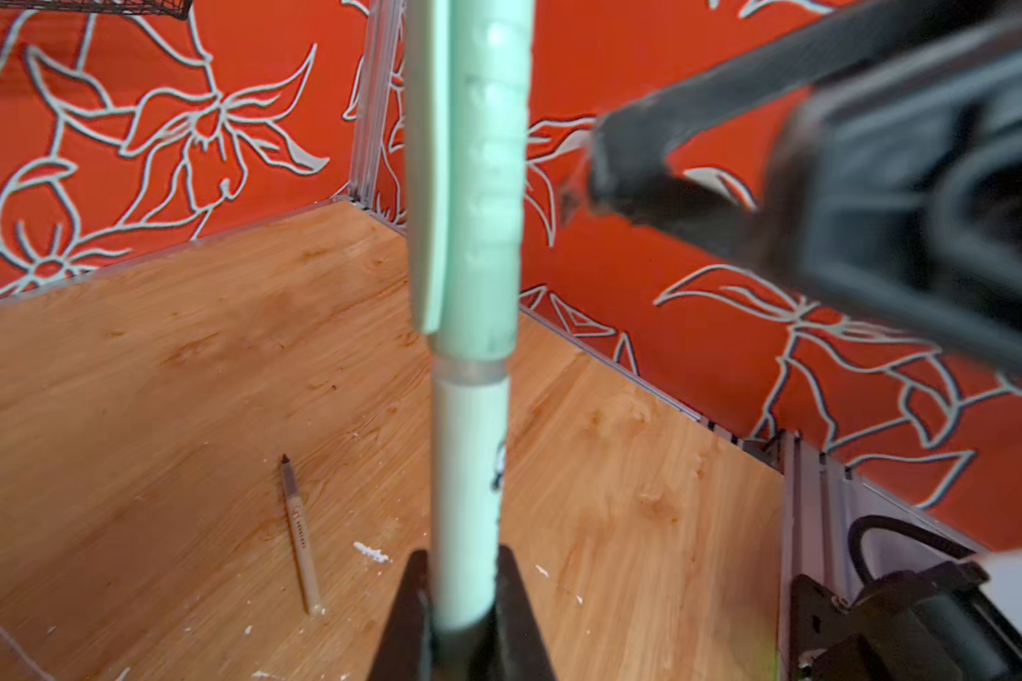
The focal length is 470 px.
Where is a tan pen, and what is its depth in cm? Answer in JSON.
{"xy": [285, 466], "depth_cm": 38.9}
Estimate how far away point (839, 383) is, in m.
0.554
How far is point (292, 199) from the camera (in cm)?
74.0
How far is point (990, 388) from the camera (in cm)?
47.8
